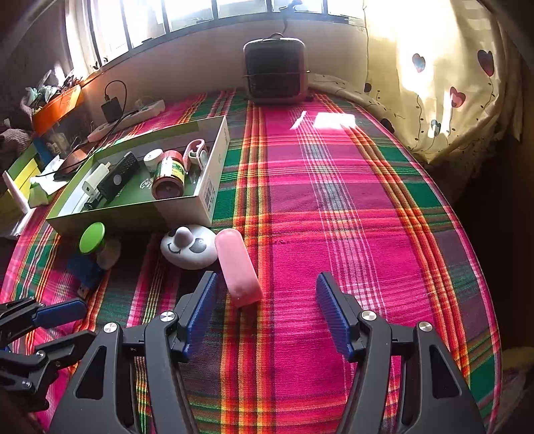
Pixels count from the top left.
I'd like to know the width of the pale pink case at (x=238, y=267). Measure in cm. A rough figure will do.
Looks like 2 cm.
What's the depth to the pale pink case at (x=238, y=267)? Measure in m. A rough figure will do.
Approximately 0.11 m.
